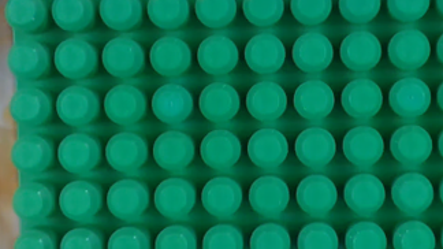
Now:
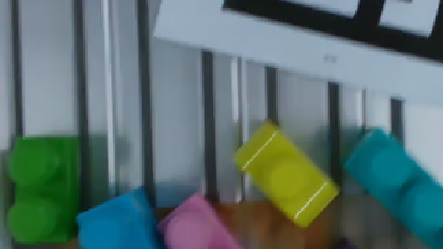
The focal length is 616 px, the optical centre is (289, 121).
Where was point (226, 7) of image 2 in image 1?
out of view
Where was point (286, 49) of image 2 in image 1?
out of view
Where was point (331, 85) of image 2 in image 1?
out of view
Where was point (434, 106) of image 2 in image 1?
out of view
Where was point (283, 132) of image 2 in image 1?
out of view
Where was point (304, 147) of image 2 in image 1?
out of view
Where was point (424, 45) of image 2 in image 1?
out of view
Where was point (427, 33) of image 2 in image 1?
out of view
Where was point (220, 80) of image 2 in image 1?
out of view
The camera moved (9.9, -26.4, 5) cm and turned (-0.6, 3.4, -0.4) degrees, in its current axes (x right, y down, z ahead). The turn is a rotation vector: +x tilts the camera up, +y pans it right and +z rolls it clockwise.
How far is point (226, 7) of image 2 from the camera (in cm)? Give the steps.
Same point in image 1: out of view, so can't triangulate
Estimated depth ≈ 39.1 cm
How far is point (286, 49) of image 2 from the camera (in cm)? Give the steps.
Same point in image 1: out of view, so can't triangulate
Estimated depth ≈ 39.2 cm
